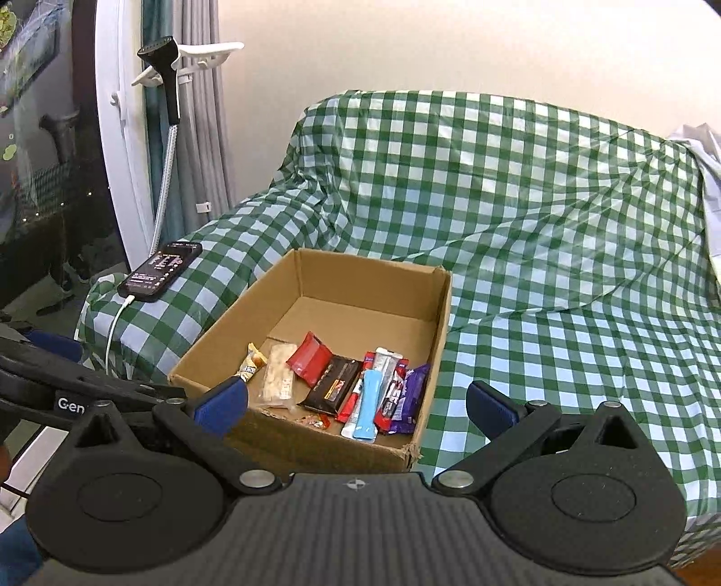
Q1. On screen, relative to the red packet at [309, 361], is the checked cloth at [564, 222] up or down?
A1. up

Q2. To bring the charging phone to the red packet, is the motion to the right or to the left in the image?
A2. right

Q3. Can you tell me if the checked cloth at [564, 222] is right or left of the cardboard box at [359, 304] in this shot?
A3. right

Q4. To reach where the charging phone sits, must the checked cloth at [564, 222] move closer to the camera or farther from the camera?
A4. closer

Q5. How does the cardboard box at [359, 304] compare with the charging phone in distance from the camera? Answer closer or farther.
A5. farther

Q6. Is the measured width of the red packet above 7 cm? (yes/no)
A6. no

